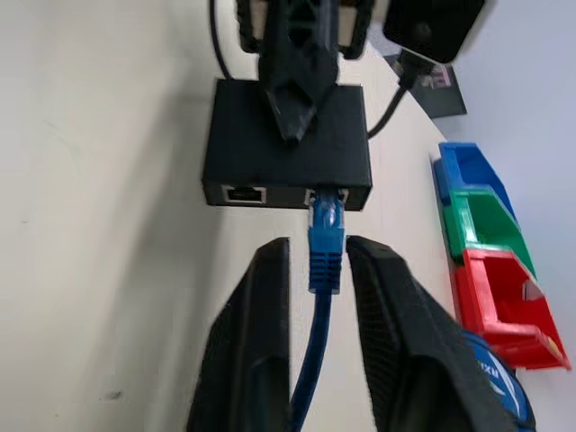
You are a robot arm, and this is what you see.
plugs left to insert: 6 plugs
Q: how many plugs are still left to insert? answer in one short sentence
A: there are 6 plugs left to insert.
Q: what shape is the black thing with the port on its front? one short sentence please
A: it's a rectangular box shape.
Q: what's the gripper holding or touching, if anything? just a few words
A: a blue ethernet cable
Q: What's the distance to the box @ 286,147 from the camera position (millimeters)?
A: That's 112 millimeters.
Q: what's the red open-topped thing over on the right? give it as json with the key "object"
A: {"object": "plastic bin"}
